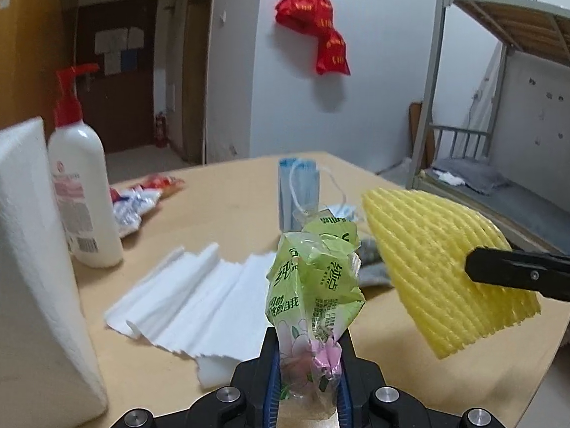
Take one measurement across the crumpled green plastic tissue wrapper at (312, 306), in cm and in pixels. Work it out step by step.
Actual span ~ 3.6 cm
Opposite edges: (266, 292), (354, 319)
Apparent span = sqrt((354 - 266)**2 + (319 - 292)**2) = 92 px
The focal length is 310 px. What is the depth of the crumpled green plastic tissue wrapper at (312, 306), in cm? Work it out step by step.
Distance from the camera = focal length * actual span / apparent span = 310 * 3.6 / 92 = 12.1 cm
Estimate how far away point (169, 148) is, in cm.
334.6
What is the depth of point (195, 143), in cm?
269.8
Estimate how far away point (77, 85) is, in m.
2.475
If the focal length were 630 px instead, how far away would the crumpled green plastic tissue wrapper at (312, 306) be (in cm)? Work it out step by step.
Distance from the camera = focal length * actual span / apparent span = 630 * 3.6 / 92 = 24.7 cm
